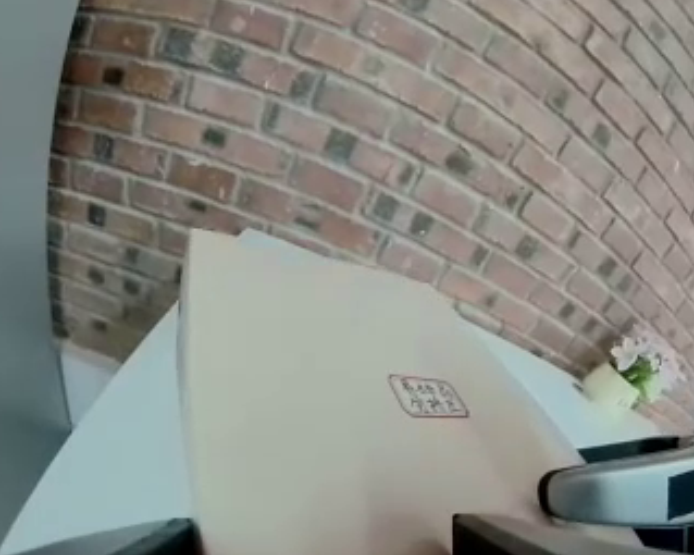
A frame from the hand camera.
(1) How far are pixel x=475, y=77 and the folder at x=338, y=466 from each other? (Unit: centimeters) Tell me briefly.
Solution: The direct distance between pixel x=475, y=77 and the folder at x=338, y=466 works out to 54.0 cm.
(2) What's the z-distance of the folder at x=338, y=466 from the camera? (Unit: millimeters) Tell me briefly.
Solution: The folder at x=338, y=466 appears at a camera distance of 88 mm.
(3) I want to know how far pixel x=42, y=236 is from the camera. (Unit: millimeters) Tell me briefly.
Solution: Pixel x=42, y=236 appears at a camera distance of 417 mm.
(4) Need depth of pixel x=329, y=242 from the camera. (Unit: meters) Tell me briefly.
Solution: In camera coordinates, pixel x=329, y=242 has a depth of 0.544 m.
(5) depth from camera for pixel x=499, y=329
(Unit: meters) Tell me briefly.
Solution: From the viewpoint of this photo, pixel x=499, y=329 is 0.622 m away.
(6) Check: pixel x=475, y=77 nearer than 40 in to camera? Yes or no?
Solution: Yes.
